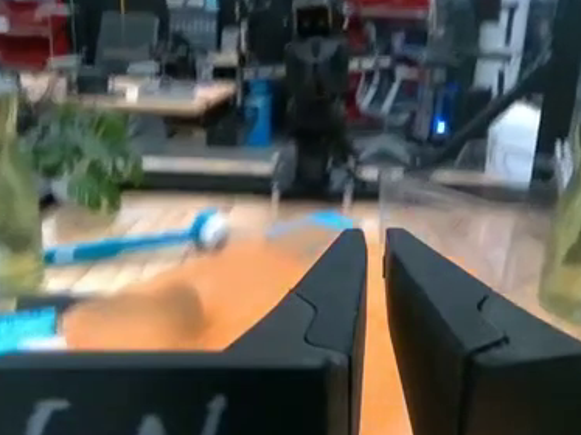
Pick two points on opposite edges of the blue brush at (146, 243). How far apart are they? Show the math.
True size ≈ 17.1 cm
Opposite edges: (64, 264), (224, 225)
Size in pixels = √((224 − 64)² + (264 − 225)²) = 165 px
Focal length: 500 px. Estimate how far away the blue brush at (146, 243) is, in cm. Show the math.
Depth = focal length × true size / size in pixels = 500 × 17.1 / 165 = 51.8 cm
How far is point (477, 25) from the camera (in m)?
4.030
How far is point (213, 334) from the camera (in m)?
0.421
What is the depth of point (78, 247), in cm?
53.3
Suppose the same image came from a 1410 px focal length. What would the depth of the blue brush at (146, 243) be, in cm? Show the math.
Depth = focal length × true size / size in pixels = 1410 × 17.1 / 165 = 146.1 cm
